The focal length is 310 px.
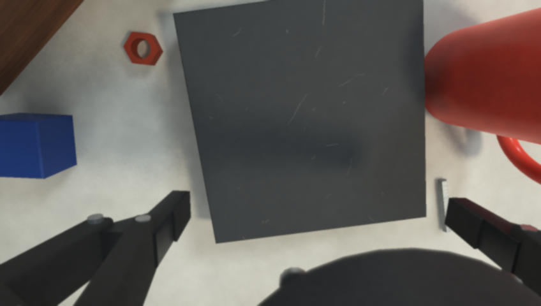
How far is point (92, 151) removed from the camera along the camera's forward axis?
0.22 metres

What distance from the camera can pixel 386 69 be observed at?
17.6 cm

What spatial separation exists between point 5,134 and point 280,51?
0.17 meters

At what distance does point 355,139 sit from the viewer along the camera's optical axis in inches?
7.30

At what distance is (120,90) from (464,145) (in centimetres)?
24.7

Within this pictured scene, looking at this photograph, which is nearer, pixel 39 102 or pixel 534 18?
pixel 534 18

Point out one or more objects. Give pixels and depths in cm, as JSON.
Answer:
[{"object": "block", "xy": [36, 145], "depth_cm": 18.2}, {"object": "nut", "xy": [134, 44], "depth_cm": 19.8}, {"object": "box", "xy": [307, 113], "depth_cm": 18.1}, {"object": "mug", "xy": [491, 83], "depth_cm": 14.4}]

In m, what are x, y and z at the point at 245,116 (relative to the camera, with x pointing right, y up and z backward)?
(-0.015, 0.022, -0.181)

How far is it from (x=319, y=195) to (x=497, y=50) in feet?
0.38

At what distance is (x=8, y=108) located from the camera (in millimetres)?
211

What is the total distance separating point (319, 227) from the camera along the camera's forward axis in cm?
19.8

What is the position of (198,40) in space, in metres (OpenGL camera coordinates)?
(-0.040, 0.063, -0.171)

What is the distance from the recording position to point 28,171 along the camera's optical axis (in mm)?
185

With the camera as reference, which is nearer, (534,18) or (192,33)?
(534,18)

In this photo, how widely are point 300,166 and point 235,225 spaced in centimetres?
5.7

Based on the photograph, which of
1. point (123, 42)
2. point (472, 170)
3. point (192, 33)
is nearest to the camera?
point (192, 33)

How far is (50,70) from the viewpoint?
20.6 cm

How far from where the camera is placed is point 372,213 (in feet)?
0.65
